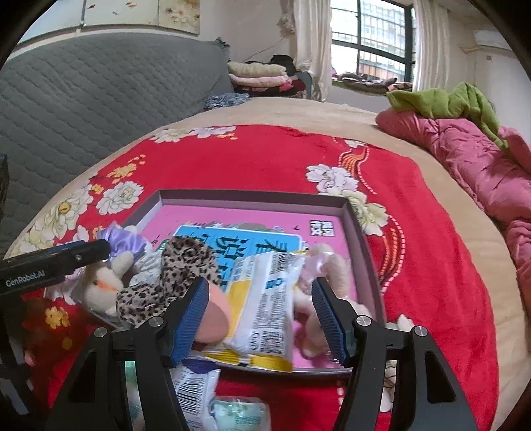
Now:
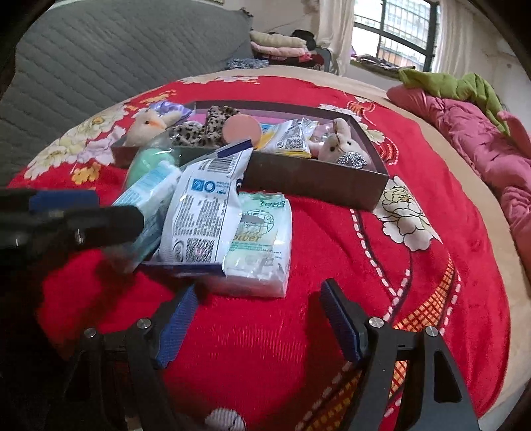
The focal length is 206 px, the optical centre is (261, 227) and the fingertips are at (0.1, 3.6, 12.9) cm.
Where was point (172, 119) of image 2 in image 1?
[123, 264]
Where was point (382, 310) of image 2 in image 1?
out of view
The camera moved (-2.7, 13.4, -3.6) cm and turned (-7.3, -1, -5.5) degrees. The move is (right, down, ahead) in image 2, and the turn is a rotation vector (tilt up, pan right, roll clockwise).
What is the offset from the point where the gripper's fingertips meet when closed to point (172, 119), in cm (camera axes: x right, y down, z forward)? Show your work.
Same point in image 1: (123, 264)
Lens distortion: too large to triangulate
Depth by eye ≈ 20.4 cm
Right of the camera ≈ -10.7 cm
Down from the camera ≈ -12.9 cm
From the fingertips = (right, down, depth) − fingertips = (-10.7, -12.9, 20.4) − (0.1, 3.6, 12.9) = (-10.8, -16.5, 7.5) cm
Between the fingers? no
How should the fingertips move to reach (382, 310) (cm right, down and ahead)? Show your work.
Same point in image 1: out of view, so can't triangulate
Depth by eye ≈ 10.9 cm
Right of the camera ≈ 7.9 cm
Down from the camera ≈ 5.4 cm
From the fingertips = (right, down, depth) − fingertips = (7.9, 5.4, 10.9) − (0.1, 3.6, 12.9) = (7.8, 1.8, -2.0) cm
Between the fingers? no
